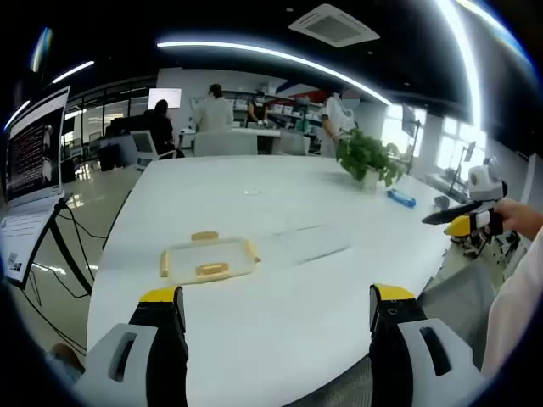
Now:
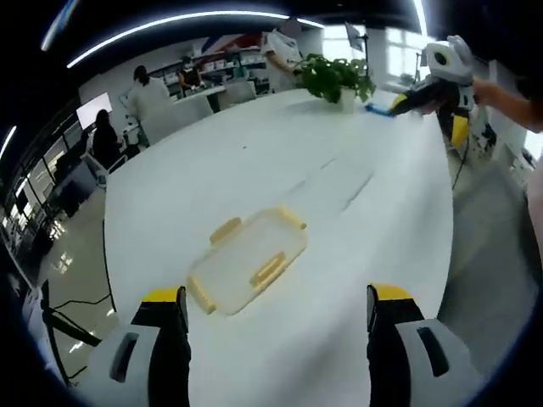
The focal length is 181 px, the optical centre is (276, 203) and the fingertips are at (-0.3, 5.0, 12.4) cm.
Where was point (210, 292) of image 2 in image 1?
[171, 266]
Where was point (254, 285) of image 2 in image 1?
[198, 273]
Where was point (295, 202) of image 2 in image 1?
[265, 243]
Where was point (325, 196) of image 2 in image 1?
[291, 248]
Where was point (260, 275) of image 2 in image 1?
[204, 269]
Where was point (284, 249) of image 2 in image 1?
[230, 263]
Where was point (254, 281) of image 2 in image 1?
[198, 270]
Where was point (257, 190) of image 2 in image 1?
[245, 224]
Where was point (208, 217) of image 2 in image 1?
[200, 225]
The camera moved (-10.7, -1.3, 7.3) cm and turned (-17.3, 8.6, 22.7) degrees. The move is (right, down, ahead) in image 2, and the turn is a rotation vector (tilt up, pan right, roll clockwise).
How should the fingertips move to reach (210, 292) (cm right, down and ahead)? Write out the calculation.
Match in image 1: (171, 266)
Lens distortion: too large to triangulate
Depth by eye ≈ 22.5 cm
Right of the camera ≈ -9.6 cm
Down from the camera ≈ 12.8 cm
Offset = (right, down, depth) - fingertips = (-9.6, 12.8, 22.5) - (-0.3, 5.0, 12.4) = (-9.3, 7.8, 10.1) cm
Between the fingers? no
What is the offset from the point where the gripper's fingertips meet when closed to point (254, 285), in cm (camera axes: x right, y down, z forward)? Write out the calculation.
Match in image 1: (198, 273)
Lens distortion: too large to triangulate
Depth by eye ≈ 21.2 cm
Right of the camera ≈ -2.8 cm
Down from the camera ≈ 10.4 cm
Offset = (right, down, depth) - fingertips = (-2.8, 10.4, 21.2) - (-0.3, 5.0, 12.4) = (-2.5, 5.4, 8.8) cm
Between the fingers? no
